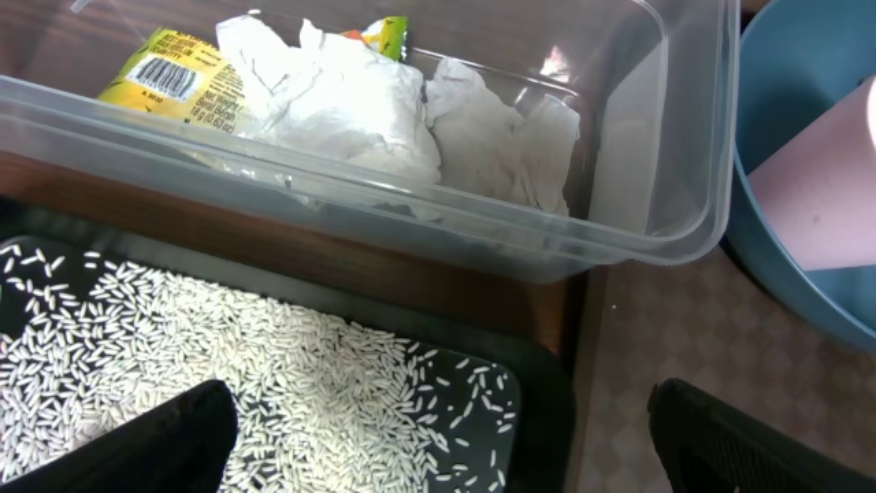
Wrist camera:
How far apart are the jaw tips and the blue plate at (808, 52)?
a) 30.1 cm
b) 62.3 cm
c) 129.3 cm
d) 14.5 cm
a)
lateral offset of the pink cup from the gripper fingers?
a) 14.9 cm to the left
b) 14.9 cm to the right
b)
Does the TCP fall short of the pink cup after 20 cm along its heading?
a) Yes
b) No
b)
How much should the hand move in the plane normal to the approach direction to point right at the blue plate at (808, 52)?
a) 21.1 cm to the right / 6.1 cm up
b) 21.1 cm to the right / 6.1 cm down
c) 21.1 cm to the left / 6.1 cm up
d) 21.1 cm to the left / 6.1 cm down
a)
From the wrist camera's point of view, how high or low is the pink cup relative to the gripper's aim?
1.8 cm up
